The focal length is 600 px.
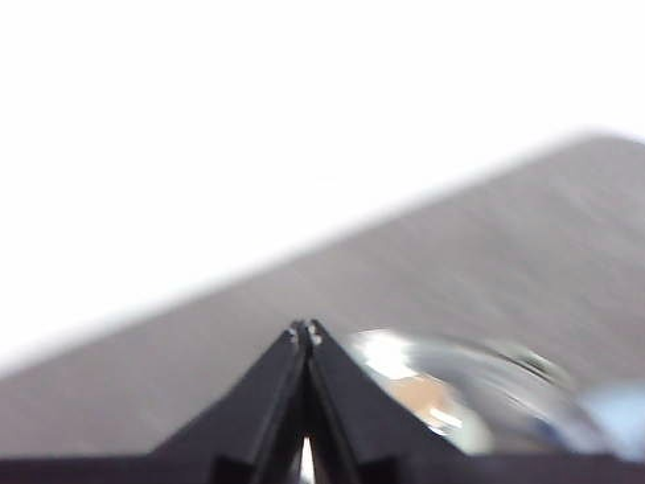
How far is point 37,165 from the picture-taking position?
0.69 metres

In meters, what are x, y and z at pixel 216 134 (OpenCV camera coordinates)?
(-0.141, -0.143, 0.789)

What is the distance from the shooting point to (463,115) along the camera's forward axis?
0.99 metres

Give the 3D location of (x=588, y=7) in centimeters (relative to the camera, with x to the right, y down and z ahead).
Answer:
(44.7, -39.5, 101.3)

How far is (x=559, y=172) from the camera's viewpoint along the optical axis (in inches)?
39.99

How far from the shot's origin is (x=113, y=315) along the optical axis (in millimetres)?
802

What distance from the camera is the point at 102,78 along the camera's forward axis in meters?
0.69

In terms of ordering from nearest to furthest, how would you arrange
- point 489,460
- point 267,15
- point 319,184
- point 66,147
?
point 489,460
point 66,147
point 267,15
point 319,184

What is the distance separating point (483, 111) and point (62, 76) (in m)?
0.66

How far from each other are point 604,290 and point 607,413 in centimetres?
20.5

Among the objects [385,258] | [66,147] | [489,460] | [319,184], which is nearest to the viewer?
[489,460]

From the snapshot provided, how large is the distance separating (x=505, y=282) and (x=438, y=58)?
36.9cm

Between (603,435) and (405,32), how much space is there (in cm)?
63.7

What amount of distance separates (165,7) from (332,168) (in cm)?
34.1

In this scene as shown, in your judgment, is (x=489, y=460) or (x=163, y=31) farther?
(x=163, y=31)

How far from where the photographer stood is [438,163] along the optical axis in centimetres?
100.9

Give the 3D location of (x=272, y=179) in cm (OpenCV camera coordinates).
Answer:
(-7.2, -9.2, 86.7)

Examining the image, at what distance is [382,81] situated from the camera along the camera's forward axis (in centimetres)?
88.8

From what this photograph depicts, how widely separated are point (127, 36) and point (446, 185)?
572 millimetres

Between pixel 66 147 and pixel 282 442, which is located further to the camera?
pixel 66 147

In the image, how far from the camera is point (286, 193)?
89.0 centimetres

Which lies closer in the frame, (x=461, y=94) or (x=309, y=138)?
(x=309, y=138)

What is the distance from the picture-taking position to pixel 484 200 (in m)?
0.96
